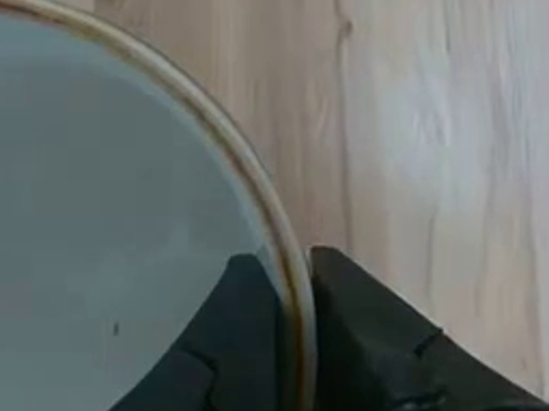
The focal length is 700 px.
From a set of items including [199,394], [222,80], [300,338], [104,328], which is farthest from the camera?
[222,80]

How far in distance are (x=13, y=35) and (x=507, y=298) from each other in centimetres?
17.1

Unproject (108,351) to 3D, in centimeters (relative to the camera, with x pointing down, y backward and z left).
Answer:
(2.5, -12.1, 2.9)

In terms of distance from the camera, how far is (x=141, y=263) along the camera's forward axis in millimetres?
116

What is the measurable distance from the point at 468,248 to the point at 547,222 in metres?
0.025

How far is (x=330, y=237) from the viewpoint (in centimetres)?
22.1

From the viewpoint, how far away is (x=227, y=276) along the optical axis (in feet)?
0.317

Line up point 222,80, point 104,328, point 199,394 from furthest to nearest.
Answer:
point 222,80 > point 104,328 > point 199,394

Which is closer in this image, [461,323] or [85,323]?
[85,323]

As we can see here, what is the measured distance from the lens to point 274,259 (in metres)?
0.095

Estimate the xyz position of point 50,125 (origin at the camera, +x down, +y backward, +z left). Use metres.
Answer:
(-0.013, -0.109, 0.036)

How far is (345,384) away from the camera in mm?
79

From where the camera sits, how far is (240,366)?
0.071m

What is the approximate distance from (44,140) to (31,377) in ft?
0.140

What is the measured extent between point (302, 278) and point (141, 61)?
0.125 ft

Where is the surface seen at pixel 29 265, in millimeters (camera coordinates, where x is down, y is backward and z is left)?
(10, -118, 42)

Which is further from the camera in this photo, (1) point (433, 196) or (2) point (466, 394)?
(1) point (433, 196)

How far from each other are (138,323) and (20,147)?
0.036 metres

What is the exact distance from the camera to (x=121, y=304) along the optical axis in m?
0.119

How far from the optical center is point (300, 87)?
0.220m

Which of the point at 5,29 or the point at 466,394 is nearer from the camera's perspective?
the point at 466,394

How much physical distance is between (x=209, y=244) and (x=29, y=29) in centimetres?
4.3

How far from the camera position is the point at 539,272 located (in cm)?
22.2
